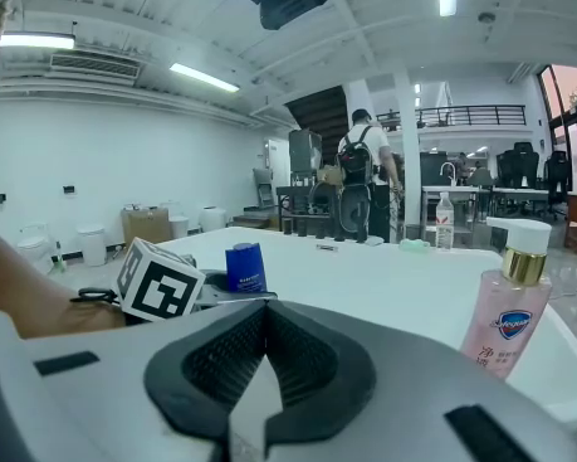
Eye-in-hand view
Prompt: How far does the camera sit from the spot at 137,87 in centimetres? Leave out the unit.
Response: 212

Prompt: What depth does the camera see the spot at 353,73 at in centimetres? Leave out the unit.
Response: 231

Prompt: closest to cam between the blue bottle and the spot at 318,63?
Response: blue bottle

